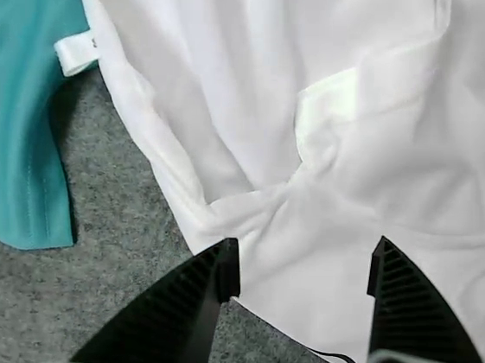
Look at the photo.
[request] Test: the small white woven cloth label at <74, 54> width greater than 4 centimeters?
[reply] no
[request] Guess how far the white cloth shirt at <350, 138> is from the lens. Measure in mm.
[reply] approximately 182 millimeters
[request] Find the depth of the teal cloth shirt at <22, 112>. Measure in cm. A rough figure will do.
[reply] approximately 17 centimeters
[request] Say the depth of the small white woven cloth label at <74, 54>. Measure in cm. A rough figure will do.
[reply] approximately 17 centimeters
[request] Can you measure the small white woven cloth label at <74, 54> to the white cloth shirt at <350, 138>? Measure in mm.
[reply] approximately 126 millimeters
